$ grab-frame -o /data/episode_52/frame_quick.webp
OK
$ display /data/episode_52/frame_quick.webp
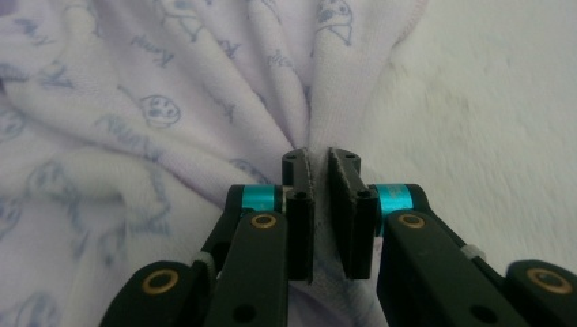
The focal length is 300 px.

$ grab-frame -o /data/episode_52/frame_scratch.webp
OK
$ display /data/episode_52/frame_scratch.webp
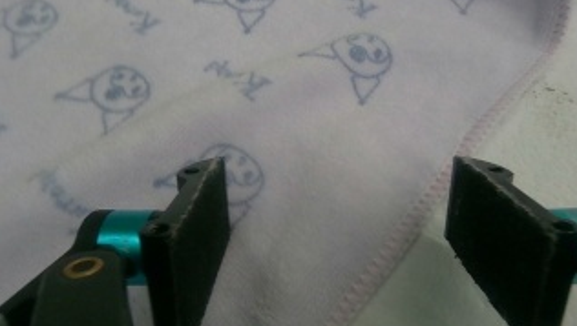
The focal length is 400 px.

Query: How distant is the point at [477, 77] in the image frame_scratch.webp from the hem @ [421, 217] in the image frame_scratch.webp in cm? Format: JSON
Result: {"estimate_cm": 6.8}
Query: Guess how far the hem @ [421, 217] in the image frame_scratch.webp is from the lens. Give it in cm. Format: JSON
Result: {"estimate_cm": 9.3}
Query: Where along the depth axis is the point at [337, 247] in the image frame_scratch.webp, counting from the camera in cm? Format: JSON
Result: {"estimate_cm": 9.3}
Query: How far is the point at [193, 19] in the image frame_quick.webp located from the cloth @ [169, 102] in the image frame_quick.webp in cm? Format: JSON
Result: {"estimate_cm": 4.3}
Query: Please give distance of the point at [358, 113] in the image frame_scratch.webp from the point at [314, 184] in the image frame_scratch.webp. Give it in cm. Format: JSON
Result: {"estimate_cm": 2.7}
